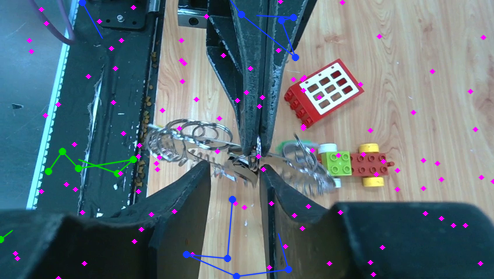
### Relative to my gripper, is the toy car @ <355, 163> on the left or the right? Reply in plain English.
Right, I think.

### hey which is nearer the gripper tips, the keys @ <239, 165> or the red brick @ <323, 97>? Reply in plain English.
Closest is the keys.

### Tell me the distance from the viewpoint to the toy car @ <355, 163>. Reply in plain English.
I'd say 34.8 cm.

